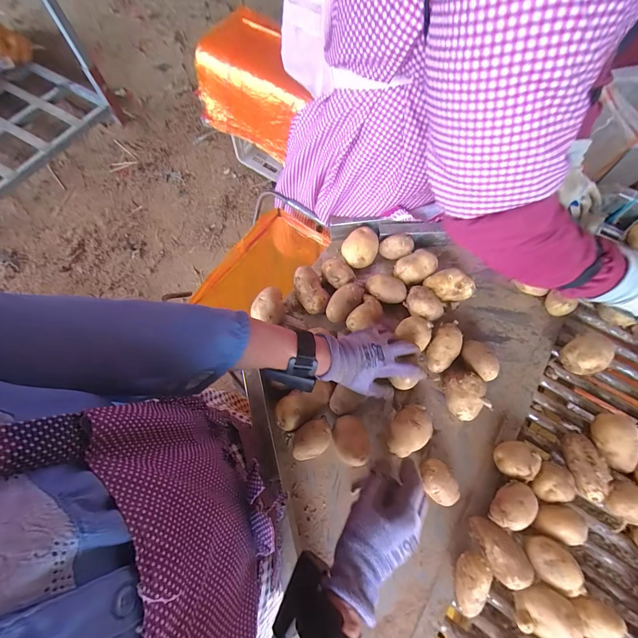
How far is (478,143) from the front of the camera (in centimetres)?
27.0

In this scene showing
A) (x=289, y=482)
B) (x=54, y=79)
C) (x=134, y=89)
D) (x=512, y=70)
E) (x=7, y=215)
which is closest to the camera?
(x=512, y=70)

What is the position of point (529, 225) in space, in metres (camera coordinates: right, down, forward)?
(0.219, -0.097, 0.324)

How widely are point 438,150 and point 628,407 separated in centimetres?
52.4

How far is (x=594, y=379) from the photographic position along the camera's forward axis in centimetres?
51.5

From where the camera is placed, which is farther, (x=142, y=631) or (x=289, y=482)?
(x=289, y=482)

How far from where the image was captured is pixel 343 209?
1.912 feet

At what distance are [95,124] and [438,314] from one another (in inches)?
93.64

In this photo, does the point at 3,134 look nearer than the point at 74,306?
No

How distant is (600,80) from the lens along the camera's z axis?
473mm

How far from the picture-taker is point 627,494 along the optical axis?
406 mm

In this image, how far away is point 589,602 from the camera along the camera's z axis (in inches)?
14.68

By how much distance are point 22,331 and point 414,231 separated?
578mm

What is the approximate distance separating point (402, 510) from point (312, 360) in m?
0.184

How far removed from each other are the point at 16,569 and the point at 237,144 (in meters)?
2.317

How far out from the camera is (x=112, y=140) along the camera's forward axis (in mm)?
1926

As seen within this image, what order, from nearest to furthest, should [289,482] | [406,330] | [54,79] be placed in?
[289,482] → [406,330] → [54,79]

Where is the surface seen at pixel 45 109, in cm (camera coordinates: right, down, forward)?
(-140.0, -107.5, 159.4)

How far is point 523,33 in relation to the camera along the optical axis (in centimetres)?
20.9

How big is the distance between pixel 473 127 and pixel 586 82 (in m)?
0.077

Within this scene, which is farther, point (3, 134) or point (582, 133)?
point (3, 134)

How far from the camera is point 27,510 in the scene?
0.140 m

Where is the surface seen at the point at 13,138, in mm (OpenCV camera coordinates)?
(-1546, -914, 1576)
